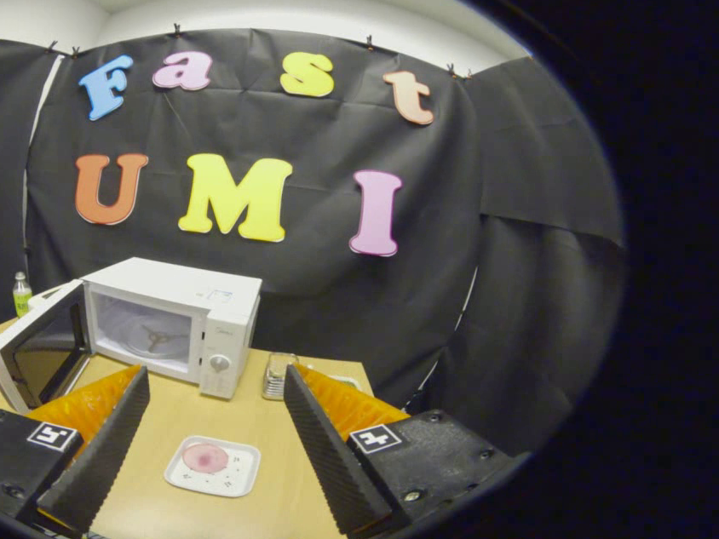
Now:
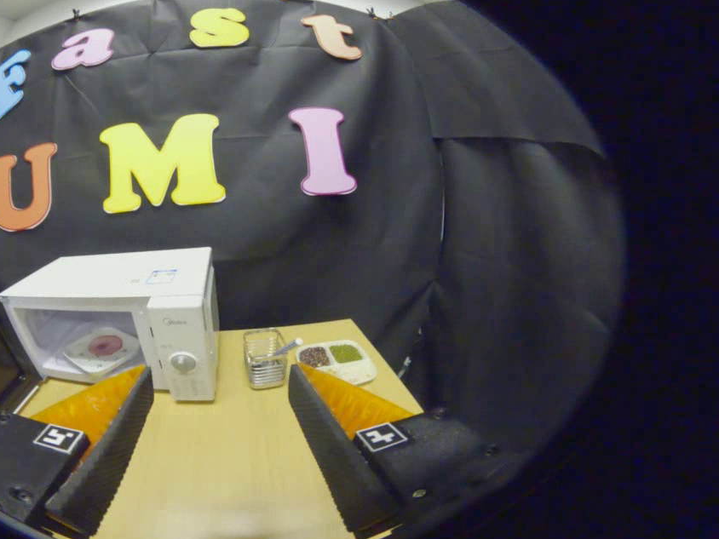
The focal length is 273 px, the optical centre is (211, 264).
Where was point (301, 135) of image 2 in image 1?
[361, 197]
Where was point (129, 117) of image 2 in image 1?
[215, 149]
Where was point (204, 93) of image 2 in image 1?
[285, 140]
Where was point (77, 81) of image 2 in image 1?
[174, 102]
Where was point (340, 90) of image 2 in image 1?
[405, 155]
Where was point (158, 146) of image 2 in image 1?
[236, 181]
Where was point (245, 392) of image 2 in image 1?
[257, 398]
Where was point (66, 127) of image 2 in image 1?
[159, 143]
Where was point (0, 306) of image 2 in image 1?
[82, 287]
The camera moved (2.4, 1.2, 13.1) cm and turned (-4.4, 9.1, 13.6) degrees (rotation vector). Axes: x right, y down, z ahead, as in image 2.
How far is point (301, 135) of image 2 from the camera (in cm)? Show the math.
Same point in image 1: (361, 197)
Lens distortion: too large to triangulate
Depth ~ 68.3 cm
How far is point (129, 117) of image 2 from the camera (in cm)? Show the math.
Same point in image 1: (215, 149)
Lens distortion: too large to triangulate
Depth ~ 69.6 cm
